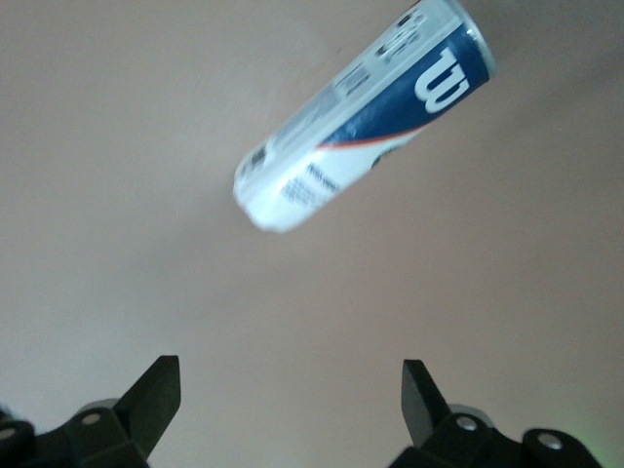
### What is the lateral distance, with direction, from the gripper tips to the can at [432, 58]?
Right: 3.3 inches.

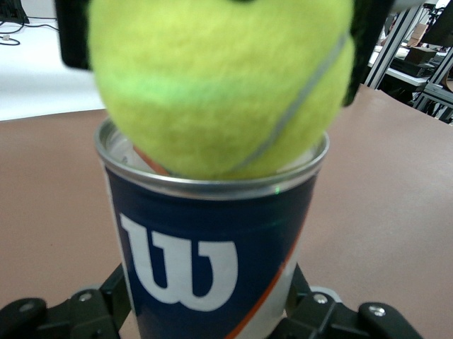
### What is the lateral distance, with direction, from the gripper tips to the tennis ball at [222, 88]?
Right: 0.4 inches.

